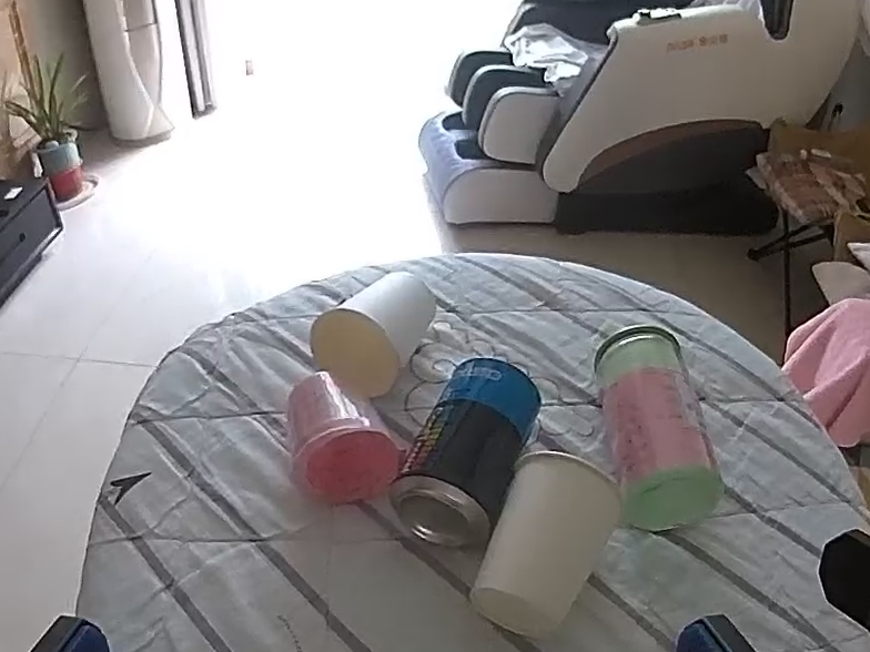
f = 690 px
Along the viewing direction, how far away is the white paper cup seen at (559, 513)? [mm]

approximately 363 millimeters

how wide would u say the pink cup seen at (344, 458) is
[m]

approximately 0.084 meters

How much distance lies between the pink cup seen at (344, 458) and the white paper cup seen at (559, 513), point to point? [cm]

approximately 13.4 centimeters

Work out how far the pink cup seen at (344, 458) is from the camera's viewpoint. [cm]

approximately 41.6 centimeters

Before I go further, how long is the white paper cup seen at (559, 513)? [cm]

approximately 10.2 centimeters

